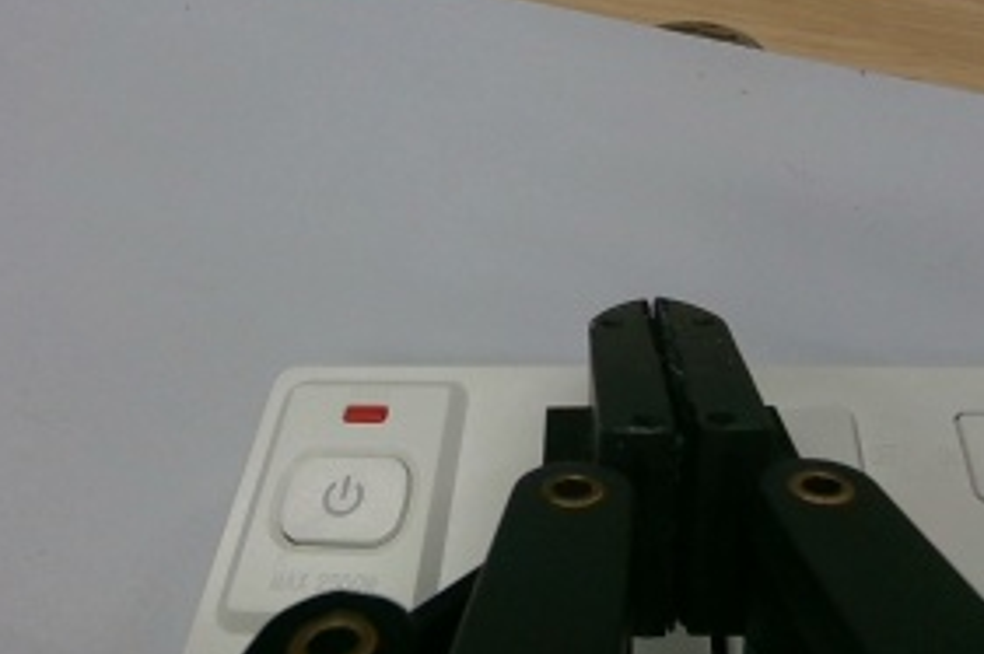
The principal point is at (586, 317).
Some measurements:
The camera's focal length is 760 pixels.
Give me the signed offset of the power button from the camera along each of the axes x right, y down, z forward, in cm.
(-3.4, 2.6, 10.8)

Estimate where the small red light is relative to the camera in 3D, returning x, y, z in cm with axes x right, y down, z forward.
(-3.5, 1.5, 11.6)

